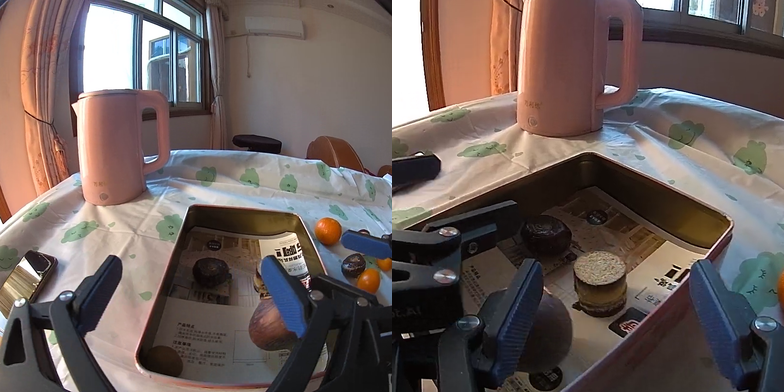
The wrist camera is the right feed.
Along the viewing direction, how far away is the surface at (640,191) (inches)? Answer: about 9.6 in
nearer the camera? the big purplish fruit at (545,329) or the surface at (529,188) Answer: the big purplish fruit at (545,329)
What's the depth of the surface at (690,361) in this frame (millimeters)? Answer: about 145 mm
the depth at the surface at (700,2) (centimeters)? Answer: about 124.8 cm
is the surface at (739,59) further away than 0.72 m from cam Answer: yes
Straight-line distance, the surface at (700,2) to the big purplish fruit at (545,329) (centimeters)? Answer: about 168.3 cm
